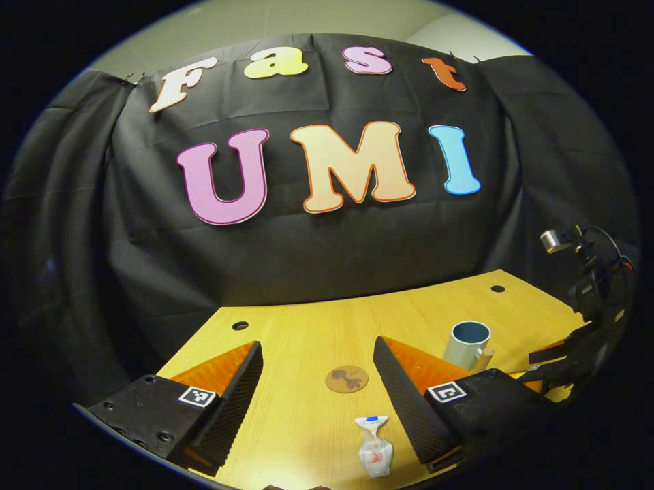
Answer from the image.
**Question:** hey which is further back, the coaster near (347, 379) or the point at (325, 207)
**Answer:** the point at (325, 207)

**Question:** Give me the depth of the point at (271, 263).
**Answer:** 24.9 inches

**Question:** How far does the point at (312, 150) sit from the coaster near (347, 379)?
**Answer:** 25.1 inches

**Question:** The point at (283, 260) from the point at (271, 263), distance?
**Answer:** 1.4 inches

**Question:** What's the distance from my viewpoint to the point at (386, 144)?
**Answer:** 23.0 inches

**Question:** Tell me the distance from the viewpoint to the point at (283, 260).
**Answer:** 25.0 inches

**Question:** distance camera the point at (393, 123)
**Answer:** 22.5 inches

